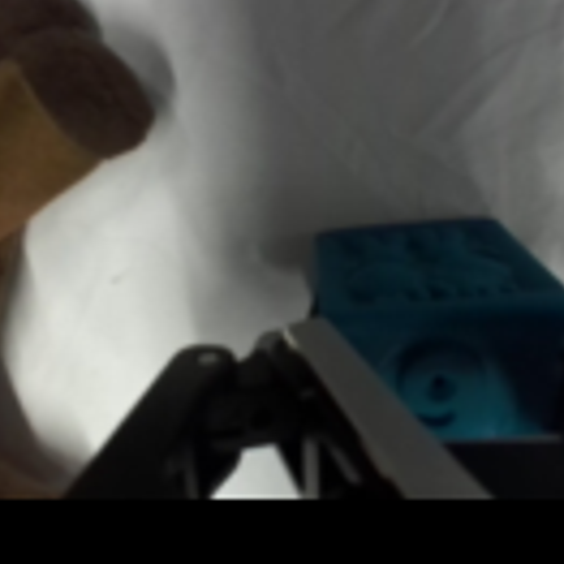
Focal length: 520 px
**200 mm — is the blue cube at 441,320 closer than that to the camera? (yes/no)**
Yes

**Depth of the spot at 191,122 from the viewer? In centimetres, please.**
15 cm

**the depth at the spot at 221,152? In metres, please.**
0.15 m

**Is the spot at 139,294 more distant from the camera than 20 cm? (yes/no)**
No

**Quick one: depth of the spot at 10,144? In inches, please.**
4 in

